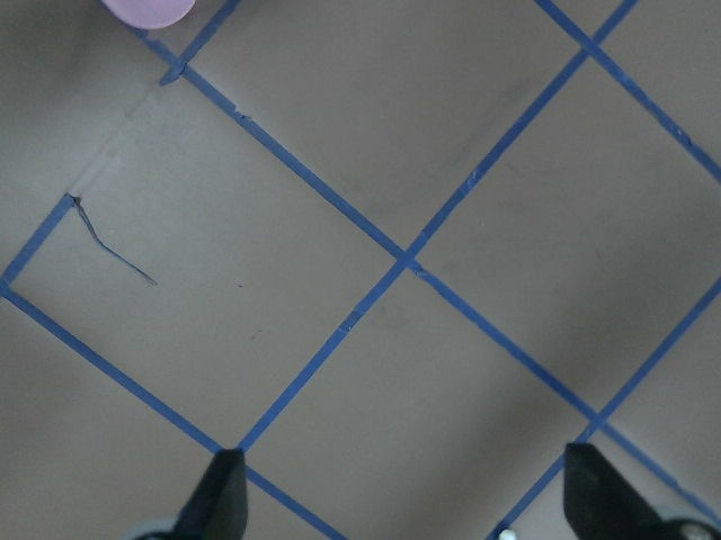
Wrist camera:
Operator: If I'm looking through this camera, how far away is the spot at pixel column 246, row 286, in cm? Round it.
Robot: around 45 cm
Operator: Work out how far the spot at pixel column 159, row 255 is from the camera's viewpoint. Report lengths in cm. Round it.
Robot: around 45 cm
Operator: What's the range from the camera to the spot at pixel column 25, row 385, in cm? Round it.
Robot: around 45 cm
